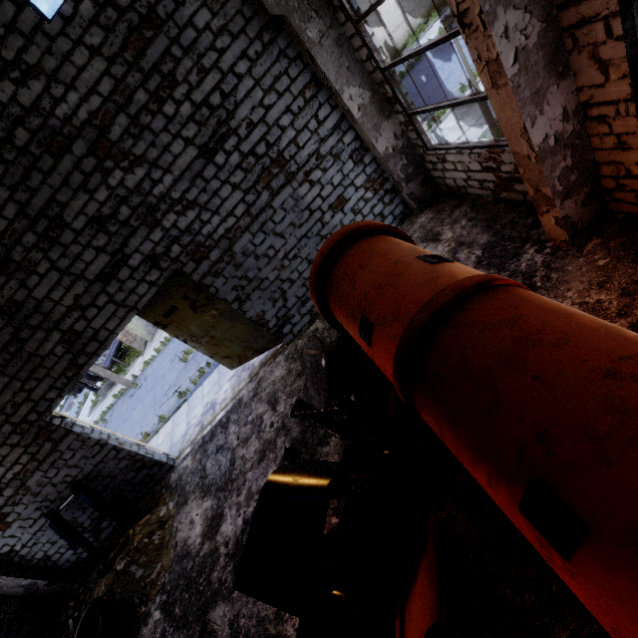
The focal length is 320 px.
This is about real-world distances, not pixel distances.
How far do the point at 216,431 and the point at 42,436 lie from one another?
14.8ft

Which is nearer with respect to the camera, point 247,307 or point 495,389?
point 495,389

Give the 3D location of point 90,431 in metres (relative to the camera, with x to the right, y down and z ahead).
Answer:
(-6.62, 3.24, 9.23)

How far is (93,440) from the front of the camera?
9.18 meters

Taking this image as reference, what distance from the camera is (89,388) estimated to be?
26266mm

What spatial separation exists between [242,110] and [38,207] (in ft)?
15.5

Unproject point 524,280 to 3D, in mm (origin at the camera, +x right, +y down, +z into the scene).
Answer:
(3645, -680, 5648)

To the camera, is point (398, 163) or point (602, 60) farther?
point (398, 163)

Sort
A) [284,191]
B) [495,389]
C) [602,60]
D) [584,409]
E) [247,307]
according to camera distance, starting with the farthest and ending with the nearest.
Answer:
1. [247,307]
2. [284,191]
3. [602,60]
4. [495,389]
5. [584,409]

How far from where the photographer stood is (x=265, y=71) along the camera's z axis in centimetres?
683

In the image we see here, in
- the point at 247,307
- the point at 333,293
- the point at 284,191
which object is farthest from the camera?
the point at 247,307

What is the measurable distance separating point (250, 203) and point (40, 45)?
14.5 ft

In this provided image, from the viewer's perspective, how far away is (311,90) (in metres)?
7.24

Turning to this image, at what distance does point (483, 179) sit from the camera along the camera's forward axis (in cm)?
708

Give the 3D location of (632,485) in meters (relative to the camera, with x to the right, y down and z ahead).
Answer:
(1.90, 1.01, 1.93)

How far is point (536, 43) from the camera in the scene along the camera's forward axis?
3705mm

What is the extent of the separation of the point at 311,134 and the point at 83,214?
542 centimetres

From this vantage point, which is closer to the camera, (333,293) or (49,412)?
(333,293)

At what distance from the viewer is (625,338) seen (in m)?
2.59

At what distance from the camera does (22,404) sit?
8.13 metres

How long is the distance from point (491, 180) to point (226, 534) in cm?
987

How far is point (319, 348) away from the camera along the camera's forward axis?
20.3ft

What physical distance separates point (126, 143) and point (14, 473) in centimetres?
935
